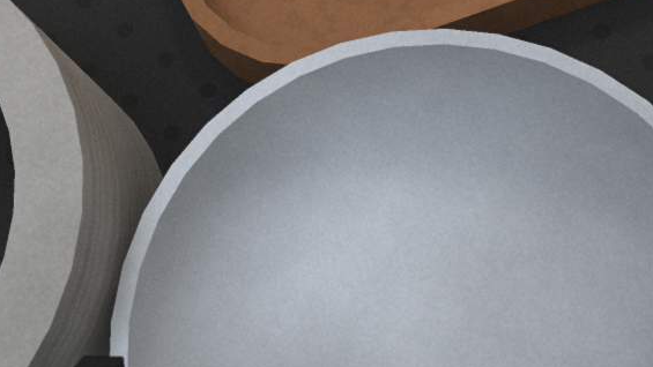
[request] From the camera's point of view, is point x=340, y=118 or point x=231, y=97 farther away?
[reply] Point x=231, y=97
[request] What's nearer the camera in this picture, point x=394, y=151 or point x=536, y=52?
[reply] Point x=536, y=52
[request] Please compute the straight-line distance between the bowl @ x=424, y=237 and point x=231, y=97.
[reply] 0.055 meters
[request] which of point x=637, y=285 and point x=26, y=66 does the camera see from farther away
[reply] Point x=637, y=285
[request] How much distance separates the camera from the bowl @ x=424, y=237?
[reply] 0.142 meters
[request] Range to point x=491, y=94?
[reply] 0.131 meters
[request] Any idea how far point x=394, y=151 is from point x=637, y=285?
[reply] 0.054 meters
